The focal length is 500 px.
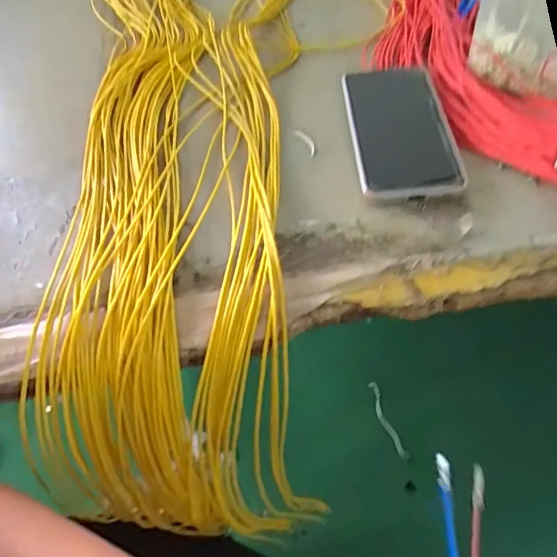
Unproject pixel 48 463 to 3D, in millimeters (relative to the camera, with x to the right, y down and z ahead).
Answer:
(-139, 112, 301)

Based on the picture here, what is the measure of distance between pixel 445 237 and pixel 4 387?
28.9 cm

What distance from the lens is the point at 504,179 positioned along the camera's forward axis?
371mm

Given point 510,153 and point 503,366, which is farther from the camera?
point 503,366

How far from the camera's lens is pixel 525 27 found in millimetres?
388

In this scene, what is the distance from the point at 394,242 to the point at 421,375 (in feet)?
2.698

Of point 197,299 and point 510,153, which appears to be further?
point 510,153

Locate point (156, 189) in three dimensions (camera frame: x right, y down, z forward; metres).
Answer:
(-0.087, -0.064, 0.357)

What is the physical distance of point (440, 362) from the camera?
1092 mm

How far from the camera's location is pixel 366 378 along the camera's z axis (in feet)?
3.527

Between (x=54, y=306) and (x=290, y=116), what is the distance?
0.846 feet

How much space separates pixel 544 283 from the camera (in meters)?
0.317

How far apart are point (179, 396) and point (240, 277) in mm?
80

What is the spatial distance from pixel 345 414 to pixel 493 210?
0.817m

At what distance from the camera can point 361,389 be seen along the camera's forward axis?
3.547ft

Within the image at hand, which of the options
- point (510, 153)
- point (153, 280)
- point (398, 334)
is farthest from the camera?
point (398, 334)

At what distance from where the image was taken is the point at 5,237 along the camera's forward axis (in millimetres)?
352

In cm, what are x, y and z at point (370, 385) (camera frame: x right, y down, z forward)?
(19.7, 22.9, 107.0)

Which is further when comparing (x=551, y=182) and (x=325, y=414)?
(x=325, y=414)

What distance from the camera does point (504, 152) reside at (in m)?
0.385

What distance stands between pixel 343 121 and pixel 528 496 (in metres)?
0.988

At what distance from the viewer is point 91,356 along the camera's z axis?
0.287 m

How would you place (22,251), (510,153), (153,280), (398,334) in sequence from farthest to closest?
(398,334)
(510,153)
(22,251)
(153,280)
